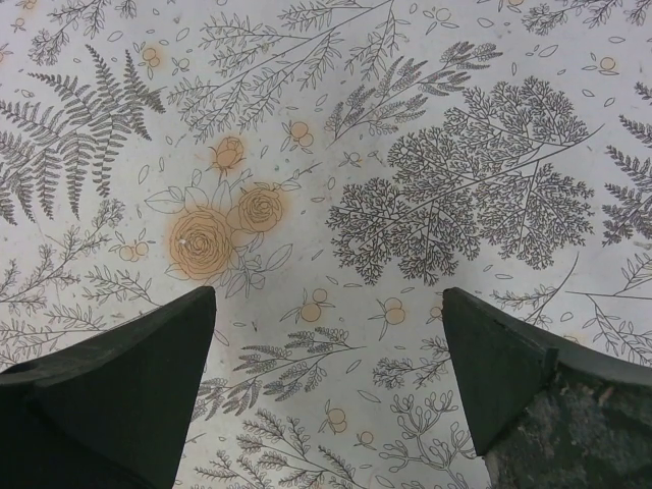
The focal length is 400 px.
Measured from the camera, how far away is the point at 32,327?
0.25 meters

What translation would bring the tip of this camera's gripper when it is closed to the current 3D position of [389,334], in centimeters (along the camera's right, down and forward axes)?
(3.4, 2.9, 7.4)

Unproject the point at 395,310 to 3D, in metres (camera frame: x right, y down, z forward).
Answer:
(0.037, 0.034, 0.224)

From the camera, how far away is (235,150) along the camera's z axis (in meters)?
0.24

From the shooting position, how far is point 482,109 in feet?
0.74

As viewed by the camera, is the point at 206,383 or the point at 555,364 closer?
the point at 555,364

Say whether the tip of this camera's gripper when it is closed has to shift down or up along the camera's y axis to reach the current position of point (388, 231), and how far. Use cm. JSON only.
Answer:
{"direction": "up", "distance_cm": 2.8}

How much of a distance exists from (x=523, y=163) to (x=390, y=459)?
0.593 ft

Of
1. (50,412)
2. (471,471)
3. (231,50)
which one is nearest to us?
(50,412)

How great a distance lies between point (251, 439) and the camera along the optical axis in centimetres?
22.9

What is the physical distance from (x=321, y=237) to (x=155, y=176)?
0.11 m

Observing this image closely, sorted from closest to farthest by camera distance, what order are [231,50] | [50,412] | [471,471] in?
[50,412] → [471,471] → [231,50]

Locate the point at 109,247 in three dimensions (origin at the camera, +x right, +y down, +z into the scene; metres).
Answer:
(-0.136, -0.001, 0.245)

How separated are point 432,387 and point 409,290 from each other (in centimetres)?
5.5

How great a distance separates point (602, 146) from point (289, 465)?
9.81 inches

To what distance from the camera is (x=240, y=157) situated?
23.9cm

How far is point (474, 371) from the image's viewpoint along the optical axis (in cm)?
11.7

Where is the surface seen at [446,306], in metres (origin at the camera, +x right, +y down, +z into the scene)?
(0.044, 0.021, 0.150)

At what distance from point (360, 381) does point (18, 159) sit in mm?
258

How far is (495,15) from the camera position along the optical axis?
0.23 meters

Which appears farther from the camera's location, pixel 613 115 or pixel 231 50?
pixel 231 50

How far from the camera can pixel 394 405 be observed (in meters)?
0.22

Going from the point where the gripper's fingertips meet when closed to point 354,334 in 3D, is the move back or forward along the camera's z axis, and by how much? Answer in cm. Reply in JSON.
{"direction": "forward", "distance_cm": 7.7}

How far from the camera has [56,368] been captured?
0.08 m

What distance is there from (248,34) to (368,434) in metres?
0.25

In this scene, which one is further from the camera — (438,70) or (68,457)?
(438,70)

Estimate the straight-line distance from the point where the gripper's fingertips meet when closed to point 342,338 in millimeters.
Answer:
84
